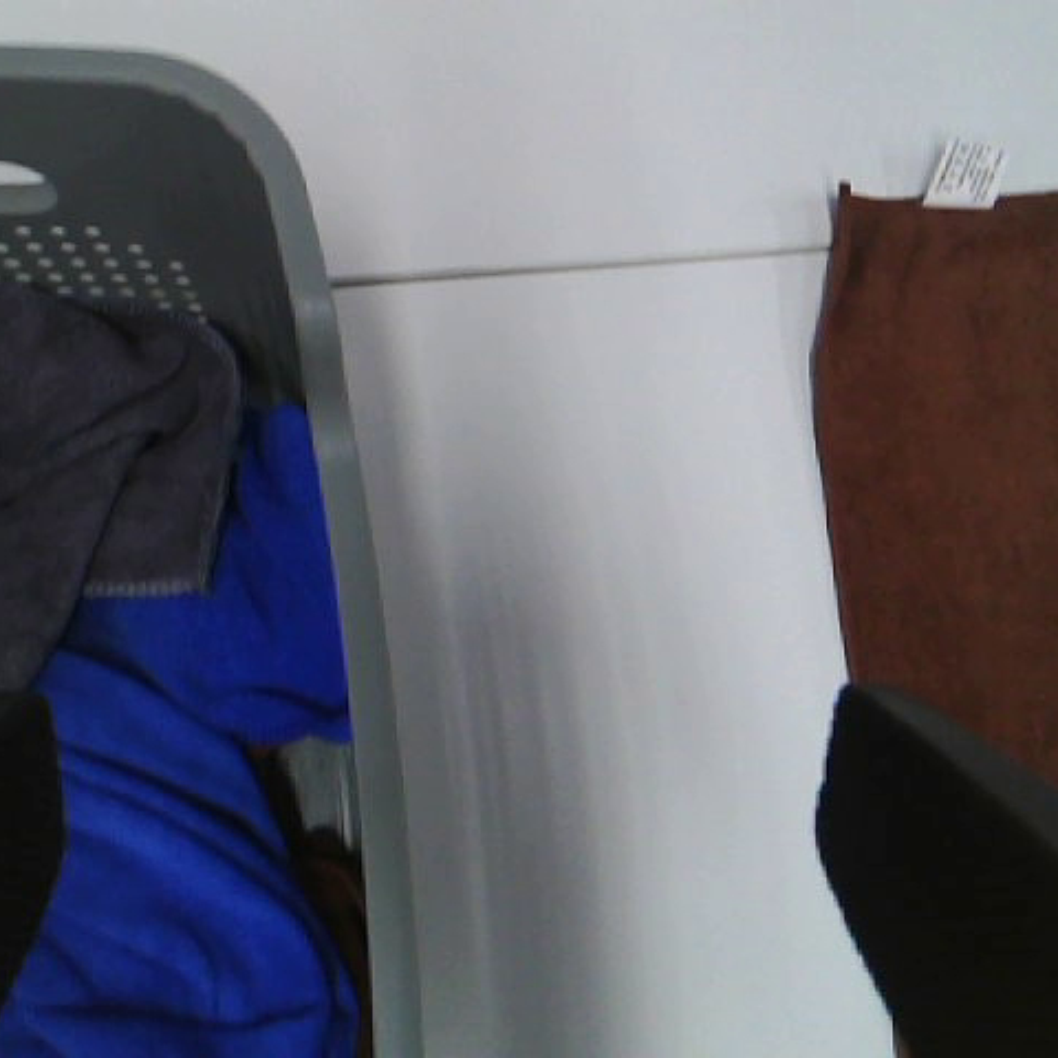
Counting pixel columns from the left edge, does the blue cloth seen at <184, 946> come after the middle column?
no
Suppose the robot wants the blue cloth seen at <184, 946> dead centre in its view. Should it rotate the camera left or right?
left
